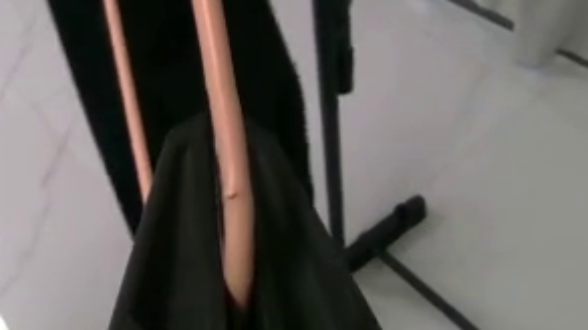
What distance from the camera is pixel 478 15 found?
1601 millimetres

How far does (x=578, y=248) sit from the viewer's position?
122.2 centimetres

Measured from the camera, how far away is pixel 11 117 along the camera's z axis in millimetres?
1547

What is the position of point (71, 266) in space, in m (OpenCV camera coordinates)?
(-0.450, 0.207, 1.267)

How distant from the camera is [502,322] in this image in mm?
1146

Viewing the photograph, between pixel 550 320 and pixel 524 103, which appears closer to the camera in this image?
pixel 550 320

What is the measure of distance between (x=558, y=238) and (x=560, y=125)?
0.262m

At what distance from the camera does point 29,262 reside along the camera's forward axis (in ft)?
4.189

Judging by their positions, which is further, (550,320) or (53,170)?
(53,170)

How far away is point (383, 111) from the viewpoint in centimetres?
145.6

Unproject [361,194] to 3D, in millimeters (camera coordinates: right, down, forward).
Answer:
(123, 56, 1324)

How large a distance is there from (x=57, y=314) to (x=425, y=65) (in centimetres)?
95.6

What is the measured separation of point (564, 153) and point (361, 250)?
1.449 ft

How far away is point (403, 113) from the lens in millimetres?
1446

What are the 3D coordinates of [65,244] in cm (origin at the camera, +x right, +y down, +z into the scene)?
(-47.5, 16.7, 130.0)

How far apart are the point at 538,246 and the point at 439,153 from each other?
25.5 cm

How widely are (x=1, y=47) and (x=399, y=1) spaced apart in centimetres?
108.0

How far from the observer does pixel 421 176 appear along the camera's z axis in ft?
4.403

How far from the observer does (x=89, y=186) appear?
1391 mm

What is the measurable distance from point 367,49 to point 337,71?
30.13 inches
